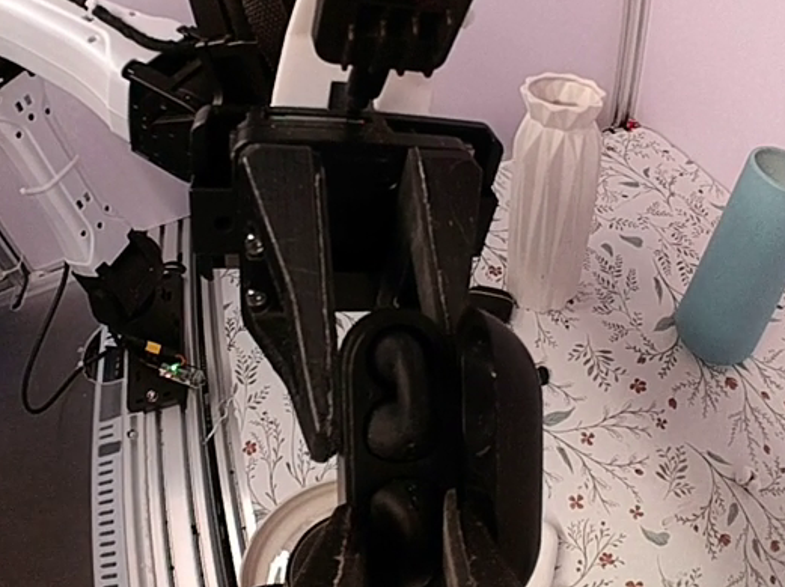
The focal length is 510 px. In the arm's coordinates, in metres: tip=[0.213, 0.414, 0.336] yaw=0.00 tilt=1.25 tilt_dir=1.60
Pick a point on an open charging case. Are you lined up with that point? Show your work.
Open charging case: pixel (508, 422)
Spot straight below the gripper: below the image
Gap right in the image ≈ 0.021 m
Gap up in the image ≈ 0.012 m
Image right, in the arm's axes = (cos(yaw), sin(yaw)) = (cos(0.00), sin(0.00)) = (1.000, 0.000)
Image up, in the arm's axes = (-sin(yaw), cos(yaw)) = (0.000, 1.000)
Move = gap right × image right + gap up × image up = 0.021 × (1.000, 0.000) + 0.012 × (0.000, 1.000) = (0.021, 0.012) m
New position = tip + move = (0.213, 0.414) + (0.021, 0.012) = (0.234, 0.426) m
Distance to move = √(0.021² + 0.012²) = 0.024 m
Lined up (within 0.02 m)? 0.024 ≥ 0.02, so no
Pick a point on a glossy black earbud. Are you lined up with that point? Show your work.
Glossy black earbud: pixel (404, 390)
Spot straight below the gripper: below the image
Gap right in the image ≈ 0.002 m
Gap up in the image ≈ 0.020 m
Image right, in the arm's axes = (cos(yaw), sin(yaw)) = (cos(0.00), sin(0.00)) = (1.000, 0.000)
Image up, in the arm's axes = (-sin(yaw), cos(yaw)) = (0.000, 1.000)
Move = gap right × image right + gap up × image up = 0.002 × (1.000, 0.000) + 0.020 × (0.000, 1.000) = (0.002, 0.020) m
New position = tip + move = (0.213, 0.414) + (0.002, 0.020) = (0.215, 0.434) m
Distance to move = √(0.002² + 0.020²) = 0.02010 m
Lined up (within 0.02 m)? 0.02010 ≥ 0.02, so no
